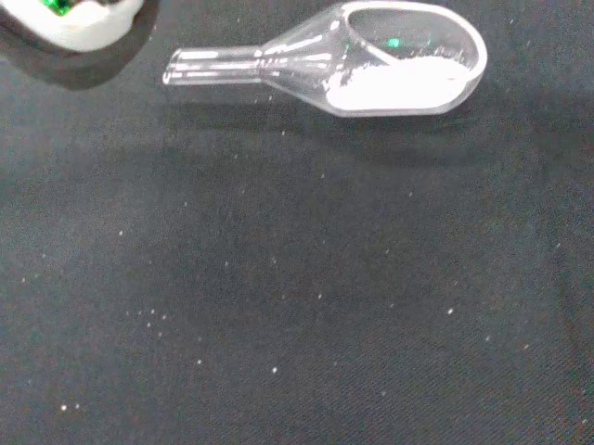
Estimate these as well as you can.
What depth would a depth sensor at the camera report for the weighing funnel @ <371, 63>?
approximately 18.5 cm

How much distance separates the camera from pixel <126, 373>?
approximately 15.5 cm

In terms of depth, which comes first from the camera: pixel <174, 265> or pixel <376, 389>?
pixel <376, 389>

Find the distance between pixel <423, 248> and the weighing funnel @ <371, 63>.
approximately 6.4 cm

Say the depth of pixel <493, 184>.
approximately 17.3 cm

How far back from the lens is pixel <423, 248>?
approximately 16.5 cm

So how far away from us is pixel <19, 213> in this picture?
approximately 18.7 cm

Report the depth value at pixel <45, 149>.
approximately 20.0 cm

